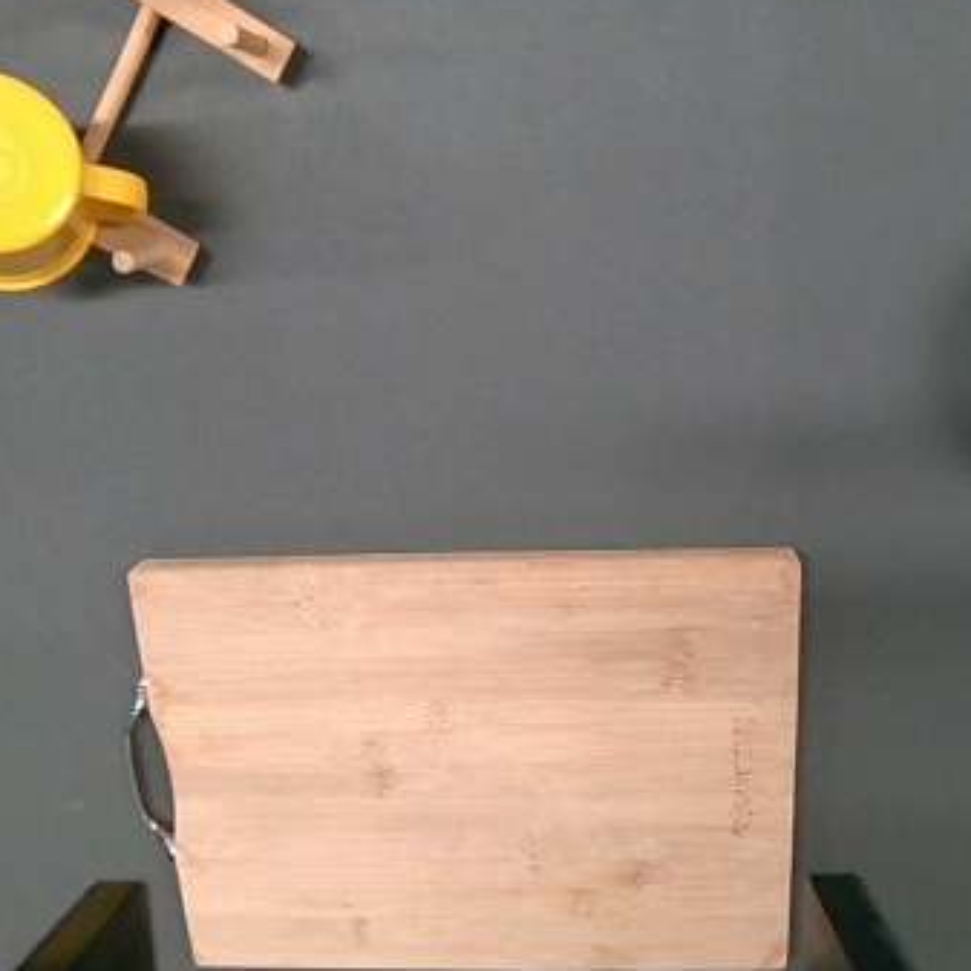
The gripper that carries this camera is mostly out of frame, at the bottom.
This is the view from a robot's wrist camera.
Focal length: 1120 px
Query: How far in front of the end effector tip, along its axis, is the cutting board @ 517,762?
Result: 402 millimetres
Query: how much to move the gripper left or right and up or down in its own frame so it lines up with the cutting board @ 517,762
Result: 9 millimetres to the left; 93 millimetres down
